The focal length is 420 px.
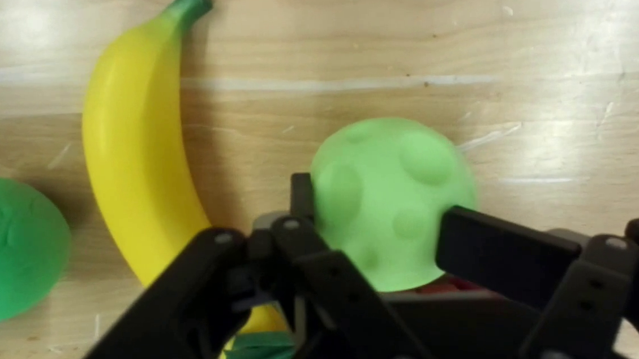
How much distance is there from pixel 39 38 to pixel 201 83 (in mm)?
69

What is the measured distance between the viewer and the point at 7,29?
17.3cm

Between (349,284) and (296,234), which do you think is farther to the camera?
(296,234)

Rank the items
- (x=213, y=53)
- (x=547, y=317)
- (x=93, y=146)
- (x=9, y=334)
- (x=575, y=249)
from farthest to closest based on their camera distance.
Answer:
1. (x=9, y=334)
2. (x=213, y=53)
3. (x=93, y=146)
4. (x=575, y=249)
5. (x=547, y=317)

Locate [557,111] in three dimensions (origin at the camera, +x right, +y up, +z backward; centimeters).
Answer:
(10.2, 2.9, -17.9)

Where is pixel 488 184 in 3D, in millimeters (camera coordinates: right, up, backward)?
(77, -2, -191)

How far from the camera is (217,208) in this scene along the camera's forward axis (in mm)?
198

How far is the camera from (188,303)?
0.292ft

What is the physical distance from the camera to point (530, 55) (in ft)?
0.564

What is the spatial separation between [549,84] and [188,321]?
0.167m

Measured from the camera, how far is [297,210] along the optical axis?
133 millimetres

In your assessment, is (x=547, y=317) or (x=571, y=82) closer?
(x=547, y=317)

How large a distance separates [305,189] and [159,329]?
74 millimetres

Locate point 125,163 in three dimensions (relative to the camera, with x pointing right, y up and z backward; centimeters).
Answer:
(-7.1, 0.6, -15.2)

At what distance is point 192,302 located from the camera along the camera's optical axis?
3.57 inches

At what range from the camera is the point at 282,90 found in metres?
0.179

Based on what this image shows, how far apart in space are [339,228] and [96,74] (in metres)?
0.103

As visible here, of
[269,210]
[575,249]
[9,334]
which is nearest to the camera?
[575,249]

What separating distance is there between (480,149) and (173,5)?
14.0 centimetres

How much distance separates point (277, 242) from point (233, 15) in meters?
0.104

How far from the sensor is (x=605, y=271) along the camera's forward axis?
92 mm

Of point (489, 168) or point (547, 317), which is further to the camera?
point (489, 168)

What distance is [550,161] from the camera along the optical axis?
0.613 ft
